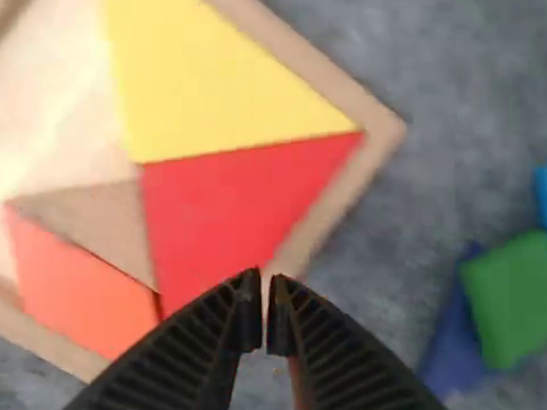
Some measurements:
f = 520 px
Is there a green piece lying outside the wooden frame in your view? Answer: Yes, there is.
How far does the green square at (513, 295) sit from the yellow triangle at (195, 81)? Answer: approximately 12.0 cm
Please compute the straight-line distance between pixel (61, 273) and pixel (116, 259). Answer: approximately 1.6 cm
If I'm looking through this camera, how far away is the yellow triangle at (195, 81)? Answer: approximately 15.1 cm
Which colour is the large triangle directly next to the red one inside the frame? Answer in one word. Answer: Yellow
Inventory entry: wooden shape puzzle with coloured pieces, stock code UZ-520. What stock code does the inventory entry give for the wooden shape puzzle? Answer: The stock code for the wooden shape puzzle is UZ-520.
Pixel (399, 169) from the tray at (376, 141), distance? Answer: approximately 1.7 cm
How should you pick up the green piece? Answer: Grip it gently by opposite edges.
